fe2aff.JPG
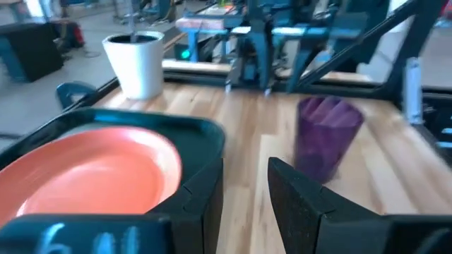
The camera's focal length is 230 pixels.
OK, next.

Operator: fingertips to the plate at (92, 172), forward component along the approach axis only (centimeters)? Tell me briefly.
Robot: Estimated 21.6 cm.
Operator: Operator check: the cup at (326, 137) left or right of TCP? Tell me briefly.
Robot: The cup at (326, 137)? right.
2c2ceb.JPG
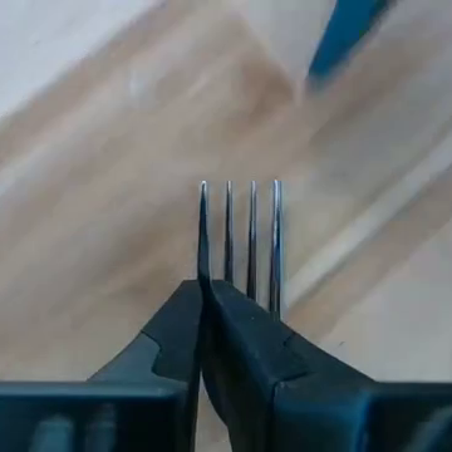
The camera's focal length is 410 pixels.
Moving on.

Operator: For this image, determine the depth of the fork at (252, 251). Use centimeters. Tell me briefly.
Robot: Roughly 11.0 cm.
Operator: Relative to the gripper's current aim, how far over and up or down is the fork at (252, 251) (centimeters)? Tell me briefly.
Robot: Shift 1.2 cm right and 1.2 cm up.
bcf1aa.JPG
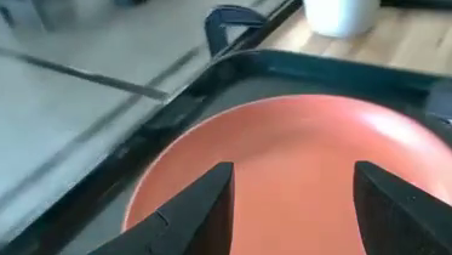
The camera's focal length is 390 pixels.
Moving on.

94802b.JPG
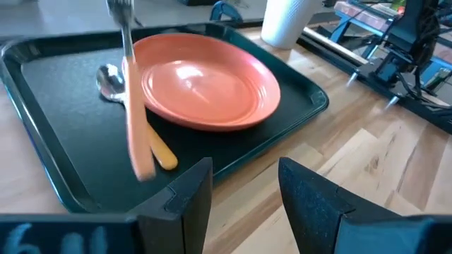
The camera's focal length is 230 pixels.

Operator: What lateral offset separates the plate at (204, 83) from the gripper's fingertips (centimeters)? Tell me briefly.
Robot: Should be 5.0 cm left.
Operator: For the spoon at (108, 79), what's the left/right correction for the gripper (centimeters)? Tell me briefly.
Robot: Just about 18.5 cm left.
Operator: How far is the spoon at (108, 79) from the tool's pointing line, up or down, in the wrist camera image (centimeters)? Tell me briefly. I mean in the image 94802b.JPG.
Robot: I'd say 1.0 cm up.
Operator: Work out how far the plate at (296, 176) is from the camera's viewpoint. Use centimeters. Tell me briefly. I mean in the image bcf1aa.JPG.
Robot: It's about 34.2 cm away.
